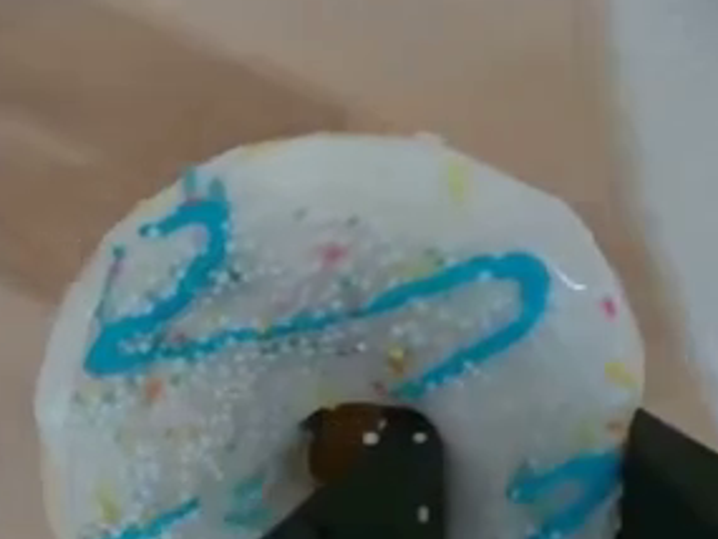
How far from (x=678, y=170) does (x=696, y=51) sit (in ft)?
0.054

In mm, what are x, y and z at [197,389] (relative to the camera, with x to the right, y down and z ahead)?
(-18, 13, 94)

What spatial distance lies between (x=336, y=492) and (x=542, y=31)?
7.1 centimetres

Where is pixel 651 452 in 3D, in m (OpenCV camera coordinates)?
(0.032, 0.020, 0.087)

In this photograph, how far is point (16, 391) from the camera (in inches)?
5.26

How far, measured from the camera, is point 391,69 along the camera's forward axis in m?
0.118

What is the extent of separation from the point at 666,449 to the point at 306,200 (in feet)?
0.158

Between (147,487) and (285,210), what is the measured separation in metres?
0.036

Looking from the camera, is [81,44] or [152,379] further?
[81,44]

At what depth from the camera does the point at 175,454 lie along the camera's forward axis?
96mm

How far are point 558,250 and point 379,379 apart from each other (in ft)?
0.080

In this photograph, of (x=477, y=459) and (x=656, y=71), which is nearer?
(x=477, y=459)

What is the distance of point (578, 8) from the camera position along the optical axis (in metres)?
0.113

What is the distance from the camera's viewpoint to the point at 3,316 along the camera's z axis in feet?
0.432

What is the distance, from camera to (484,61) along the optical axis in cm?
11.6

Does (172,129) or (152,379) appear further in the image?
(172,129)

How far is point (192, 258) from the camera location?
91 mm

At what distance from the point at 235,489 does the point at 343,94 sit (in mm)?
57

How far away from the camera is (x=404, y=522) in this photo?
7.3 centimetres

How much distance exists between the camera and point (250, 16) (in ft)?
0.390

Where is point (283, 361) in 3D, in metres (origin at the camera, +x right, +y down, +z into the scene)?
(-0.008, 0.010, 0.092)
